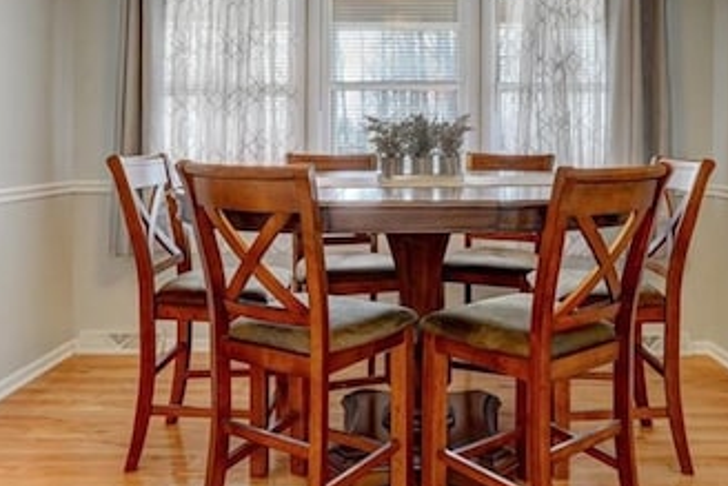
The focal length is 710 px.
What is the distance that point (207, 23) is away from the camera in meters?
3.58

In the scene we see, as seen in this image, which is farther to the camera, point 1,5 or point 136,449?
point 1,5

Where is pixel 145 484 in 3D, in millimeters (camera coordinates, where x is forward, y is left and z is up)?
(2400, 673, -740)

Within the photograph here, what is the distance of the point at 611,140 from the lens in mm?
3482

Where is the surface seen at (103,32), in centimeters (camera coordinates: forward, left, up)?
(369, 134, 110)

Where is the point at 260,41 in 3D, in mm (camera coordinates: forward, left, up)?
(3578, 519, 1031)

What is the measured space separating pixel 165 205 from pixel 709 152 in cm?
268

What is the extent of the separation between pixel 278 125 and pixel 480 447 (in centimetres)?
209

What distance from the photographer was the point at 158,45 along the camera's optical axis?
359cm

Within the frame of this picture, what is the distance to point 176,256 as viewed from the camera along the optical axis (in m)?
2.75

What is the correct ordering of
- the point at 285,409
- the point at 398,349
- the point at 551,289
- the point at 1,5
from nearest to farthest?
1. the point at 551,289
2. the point at 398,349
3. the point at 285,409
4. the point at 1,5

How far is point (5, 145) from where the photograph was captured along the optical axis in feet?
10.6

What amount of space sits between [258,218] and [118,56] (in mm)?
2253

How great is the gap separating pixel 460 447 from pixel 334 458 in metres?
0.40

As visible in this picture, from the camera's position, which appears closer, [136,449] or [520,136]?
[136,449]

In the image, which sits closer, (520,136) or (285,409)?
(285,409)

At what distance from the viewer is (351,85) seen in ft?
12.0

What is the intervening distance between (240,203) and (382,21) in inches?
88.0

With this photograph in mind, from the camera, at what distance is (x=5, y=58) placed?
10.5 feet

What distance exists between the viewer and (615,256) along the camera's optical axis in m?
1.71

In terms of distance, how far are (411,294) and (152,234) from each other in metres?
0.97

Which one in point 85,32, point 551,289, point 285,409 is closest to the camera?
point 551,289

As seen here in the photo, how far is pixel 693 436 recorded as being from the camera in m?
2.65
